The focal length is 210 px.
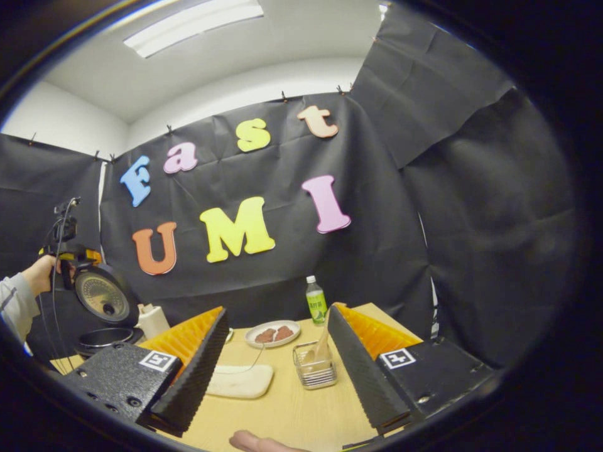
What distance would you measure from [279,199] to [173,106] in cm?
177.6

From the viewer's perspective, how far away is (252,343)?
0.554 m

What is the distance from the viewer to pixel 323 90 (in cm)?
118.1

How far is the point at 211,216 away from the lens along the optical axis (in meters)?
0.991

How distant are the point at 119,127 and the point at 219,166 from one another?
1906 mm

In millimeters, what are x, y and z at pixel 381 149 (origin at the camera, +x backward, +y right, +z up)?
(-1000, 460, 478)

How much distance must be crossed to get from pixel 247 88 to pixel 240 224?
4.678 ft

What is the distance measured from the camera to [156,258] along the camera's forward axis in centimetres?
90.8

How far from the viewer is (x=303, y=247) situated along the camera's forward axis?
955 mm

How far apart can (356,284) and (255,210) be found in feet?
2.135

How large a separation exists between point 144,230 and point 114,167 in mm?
732

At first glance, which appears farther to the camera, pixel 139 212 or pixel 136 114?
pixel 136 114

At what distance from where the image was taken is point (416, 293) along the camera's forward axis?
35.64 inches

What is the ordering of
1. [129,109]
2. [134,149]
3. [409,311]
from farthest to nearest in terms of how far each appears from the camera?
[129,109] → [134,149] → [409,311]

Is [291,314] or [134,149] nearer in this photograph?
[291,314]

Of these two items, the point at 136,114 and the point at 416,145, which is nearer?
the point at 416,145

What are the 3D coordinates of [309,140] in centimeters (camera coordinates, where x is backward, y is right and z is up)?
(-105.8, 6.1, 54.9)

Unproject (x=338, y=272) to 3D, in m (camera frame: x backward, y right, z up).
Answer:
(-0.939, 0.183, -0.251)

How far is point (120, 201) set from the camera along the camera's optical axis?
93.5 cm

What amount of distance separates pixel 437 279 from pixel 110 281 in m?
1.389

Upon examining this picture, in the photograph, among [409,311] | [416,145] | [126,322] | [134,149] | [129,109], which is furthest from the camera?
[129,109]

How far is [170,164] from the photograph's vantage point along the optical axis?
3.364 ft

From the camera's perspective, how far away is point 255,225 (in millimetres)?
984
